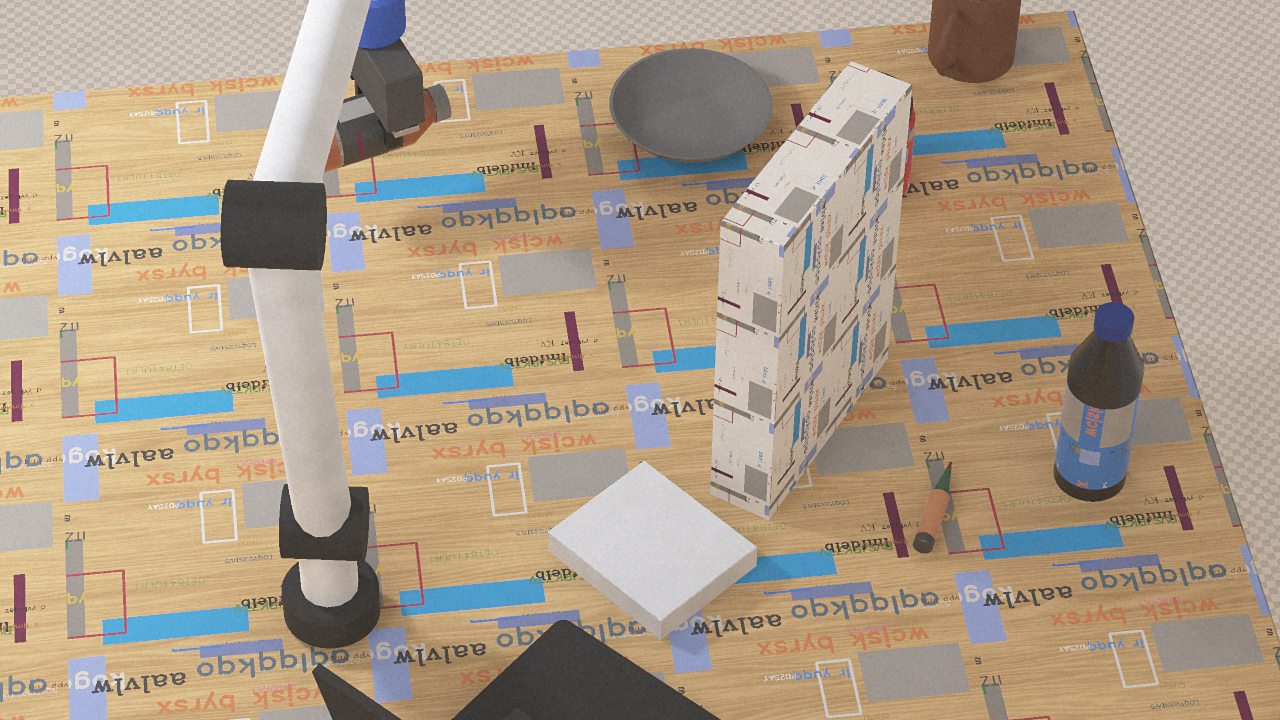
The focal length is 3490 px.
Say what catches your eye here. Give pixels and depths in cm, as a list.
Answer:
- bowl [690, 104]: 308.2 cm
- box [807, 288]: 261.9 cm

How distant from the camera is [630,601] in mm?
2678

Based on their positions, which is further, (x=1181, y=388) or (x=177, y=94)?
(x=177, y=94)

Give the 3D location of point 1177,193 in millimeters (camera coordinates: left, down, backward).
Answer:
(-621, -192, -4026)

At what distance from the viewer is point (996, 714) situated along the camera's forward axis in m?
2.631

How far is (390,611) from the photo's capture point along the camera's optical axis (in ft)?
8.836

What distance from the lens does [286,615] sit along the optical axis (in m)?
2.665

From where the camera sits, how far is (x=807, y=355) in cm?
268.3

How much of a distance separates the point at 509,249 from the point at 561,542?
348mm

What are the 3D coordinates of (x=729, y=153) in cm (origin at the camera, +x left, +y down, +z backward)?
(-7.7, -17.8, -300.4)

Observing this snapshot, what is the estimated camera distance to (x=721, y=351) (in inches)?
104.38

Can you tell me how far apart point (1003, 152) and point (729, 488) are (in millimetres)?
476

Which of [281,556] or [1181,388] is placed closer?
[281,556]

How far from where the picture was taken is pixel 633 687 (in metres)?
2.630

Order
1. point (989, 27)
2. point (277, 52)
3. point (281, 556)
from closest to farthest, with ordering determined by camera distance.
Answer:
1. point (281, 556)
2. point (989, 27)
3. point (277, 52)

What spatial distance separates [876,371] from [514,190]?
371mm

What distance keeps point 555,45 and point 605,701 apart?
1.693 metres

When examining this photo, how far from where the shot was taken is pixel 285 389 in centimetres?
239.6
